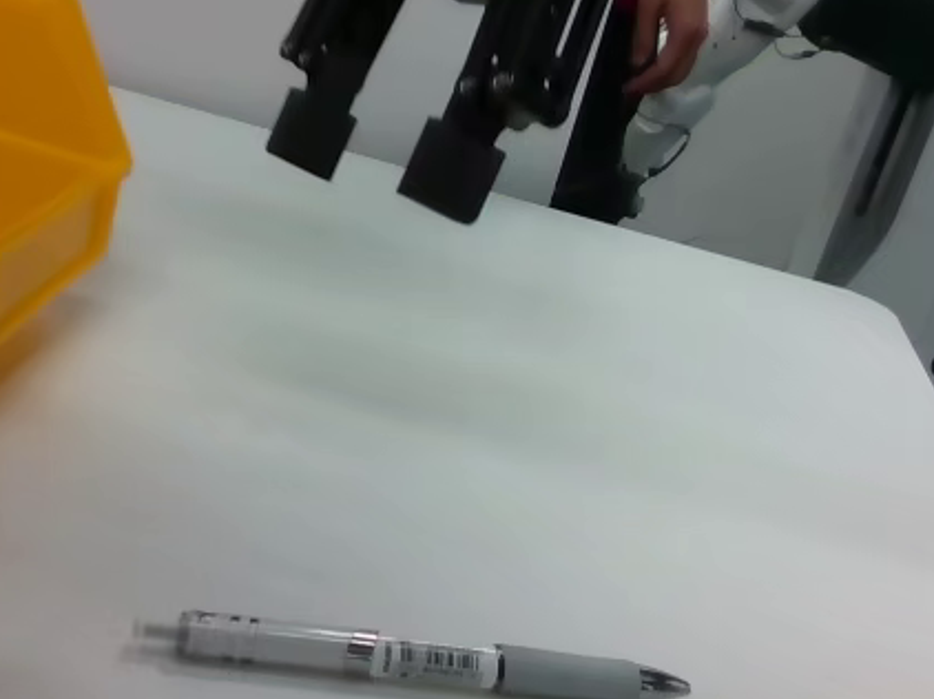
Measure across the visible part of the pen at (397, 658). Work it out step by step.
Real span ~ 14.9 cm
Endpoints: (136, 629), (688, 691)
Span in pixels = sqrt((688 - 136)**2 + (691 - 629)**2) = 555 px
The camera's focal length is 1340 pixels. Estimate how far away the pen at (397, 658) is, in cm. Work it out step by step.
Depth = focal length * real span / span in pixels = 1340 * 14.9 / 555 = 36.0 cm
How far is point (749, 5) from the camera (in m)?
1.827
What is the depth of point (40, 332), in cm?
49.4
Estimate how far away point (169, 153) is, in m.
0.728
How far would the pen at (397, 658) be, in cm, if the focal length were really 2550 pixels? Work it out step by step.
Depth = focal length * real span / span in pixels = 2550 * 14.9 / 555 = 68.5 cm
